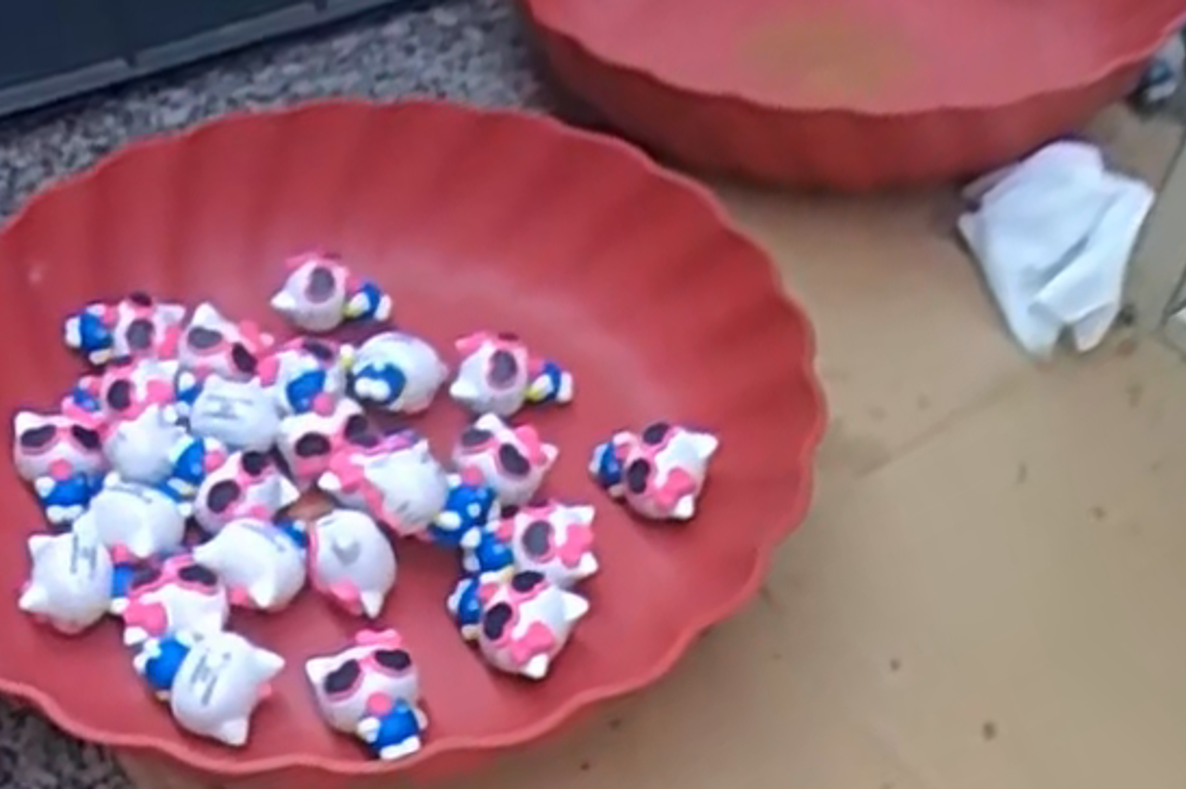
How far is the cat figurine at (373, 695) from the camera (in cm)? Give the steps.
Edges: (359, 631), (408, 755)
True span ~ 3.3 cm
Span in pixels = sqrt((408 - 359)**2 + (755 - 631)**2) = 133 px
Focal length ~ 1510 px
Distance from the camera = focal length * true span / span in pixels = 1510 * 3.3 / 133 = 37.5 cm
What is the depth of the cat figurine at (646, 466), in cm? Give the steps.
Edges: (589, 471), (708, 471)
True span ~ 3.3 cm
Span in pixels = 708 - 589 = 119 px
Distance from the camera = focal length * true span / span in pixels = 1510 * 3.3 / 119 = 41.9 cm
